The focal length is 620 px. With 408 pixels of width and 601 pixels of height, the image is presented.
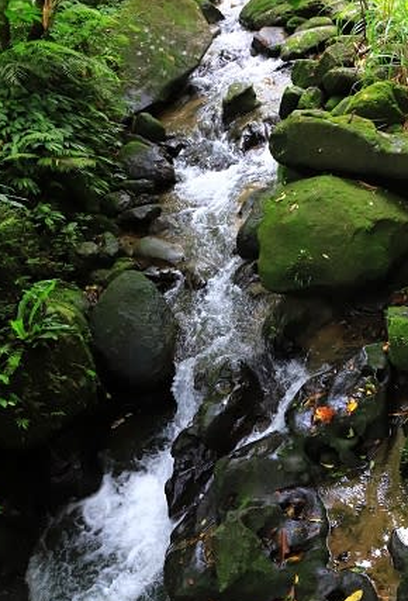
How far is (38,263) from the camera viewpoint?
581 centimetres

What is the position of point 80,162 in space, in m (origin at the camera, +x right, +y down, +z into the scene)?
(-1.33, -1.49, 6.82)

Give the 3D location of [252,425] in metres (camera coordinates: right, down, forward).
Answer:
(0.45, 1.15, 5.69)

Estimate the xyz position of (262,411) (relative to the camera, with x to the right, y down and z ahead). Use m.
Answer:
(0.55, 1.04, 5.77)

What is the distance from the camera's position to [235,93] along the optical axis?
10.1 m

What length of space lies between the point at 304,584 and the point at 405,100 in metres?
5.07

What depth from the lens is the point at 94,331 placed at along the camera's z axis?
241 inches

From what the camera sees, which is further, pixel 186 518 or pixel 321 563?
pixel 186 518

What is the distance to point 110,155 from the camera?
863cm

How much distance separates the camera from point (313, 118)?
6.48m

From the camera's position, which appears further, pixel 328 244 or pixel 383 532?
pixel 328 244

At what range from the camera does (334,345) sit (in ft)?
19.3

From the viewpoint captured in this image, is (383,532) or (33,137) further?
(33,137)

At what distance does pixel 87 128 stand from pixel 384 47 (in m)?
3.65

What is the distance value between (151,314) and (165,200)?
2.88 m

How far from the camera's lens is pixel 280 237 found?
6146 millimetres

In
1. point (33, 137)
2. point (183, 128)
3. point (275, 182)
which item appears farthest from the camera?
point (183, 128)

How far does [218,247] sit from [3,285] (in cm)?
318

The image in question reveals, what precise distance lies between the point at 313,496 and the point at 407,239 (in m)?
2.54

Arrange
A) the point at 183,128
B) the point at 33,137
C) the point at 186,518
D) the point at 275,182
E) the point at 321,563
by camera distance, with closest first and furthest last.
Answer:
the point at 321,563, the point at 186,518, the point at 33,137, the point at 275,182, the point at 183,128

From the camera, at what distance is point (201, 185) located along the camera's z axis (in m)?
8.98

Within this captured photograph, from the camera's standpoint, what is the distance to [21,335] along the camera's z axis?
506cm

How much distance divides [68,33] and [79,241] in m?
2.60
